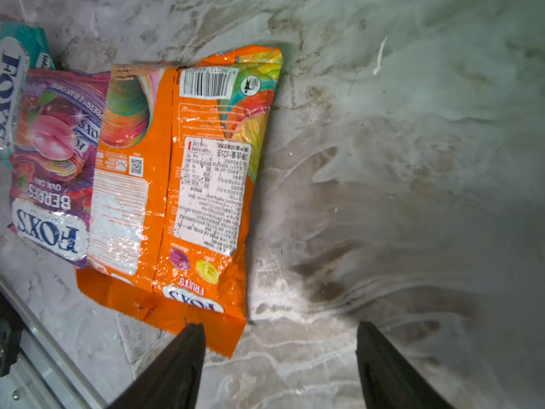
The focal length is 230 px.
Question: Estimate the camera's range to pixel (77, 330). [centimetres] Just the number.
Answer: 23.0

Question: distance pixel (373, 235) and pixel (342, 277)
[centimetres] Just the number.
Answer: 2.7

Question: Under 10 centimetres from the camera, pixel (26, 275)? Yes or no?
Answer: No.

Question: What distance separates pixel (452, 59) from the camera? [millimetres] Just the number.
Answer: 103

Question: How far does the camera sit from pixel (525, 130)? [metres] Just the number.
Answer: 0.092

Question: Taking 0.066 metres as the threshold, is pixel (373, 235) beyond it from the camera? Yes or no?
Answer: Yes.

